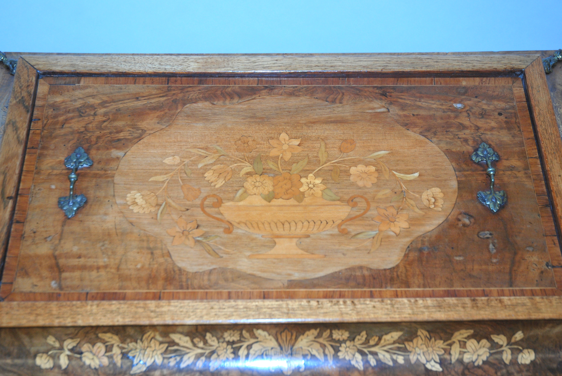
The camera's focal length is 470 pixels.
What's the camera's distance to the surface at [353, 215]? Roughly is fine. Tell me briefly.
0.40 m or so.
What is the true 3D distance from the leaf-shaped brass mount at [74, 165] to the surface at [455, 197]? Roughly is fine. Tell me briefly.
About 0.33 m apart.
Roughly how far is the surface at [353, 215] from the surface at [303, 211] in the actual scene? Roughly is fine. Tell me briefly.
~0.04 m
depth from camera for the leaf-shaped brass mount at [74, 165]
Roughly is fine. Tell me briefly.
0.41 m.
Need depth of the surface at [455, 197] from the camera. Roughly is fine. Tell me briefly.
0.41 m.
So how far away from us is the surface at [303, 211] in this picture? Roughly is fine. Tell me briefly.
That's 0.40 m.
